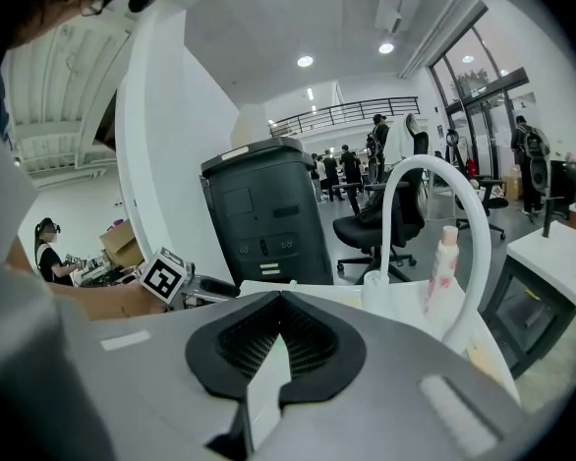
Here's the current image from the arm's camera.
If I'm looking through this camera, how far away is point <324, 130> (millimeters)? 4745 mm
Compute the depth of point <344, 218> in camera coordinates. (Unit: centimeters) 115.4 cm
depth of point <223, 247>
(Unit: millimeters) 798 mm
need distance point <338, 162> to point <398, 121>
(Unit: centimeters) 445.2 cm
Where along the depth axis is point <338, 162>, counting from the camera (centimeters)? 472.1 cm
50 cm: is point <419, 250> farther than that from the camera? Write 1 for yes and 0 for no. 1
